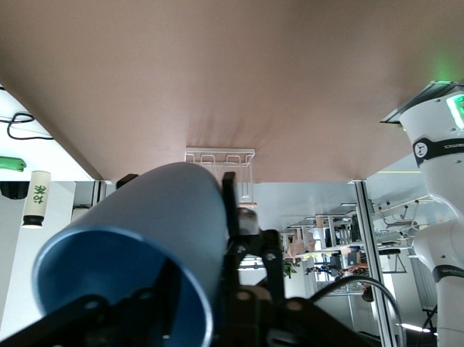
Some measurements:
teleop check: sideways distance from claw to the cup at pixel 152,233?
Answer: 1.9 cm left.
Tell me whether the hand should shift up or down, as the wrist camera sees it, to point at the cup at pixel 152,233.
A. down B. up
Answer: B
